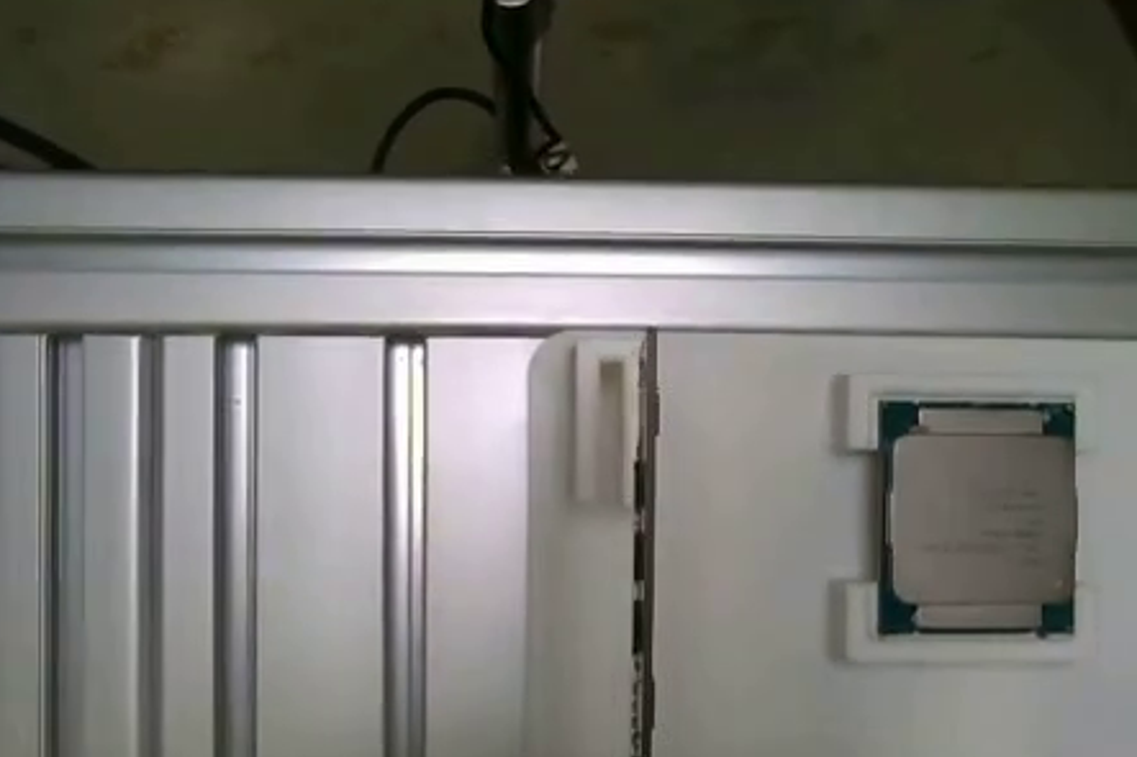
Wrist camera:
Question: Tell me the width of the square silver processor chip in the real world. (Unit: cm) Round it. Don't use digits.
Answer: Four centimetres.

Question: Say the depth of the square silver processor chip. (Unit: cm) Round it. Don't use digits.
Answer: Twenty-two centimetres.

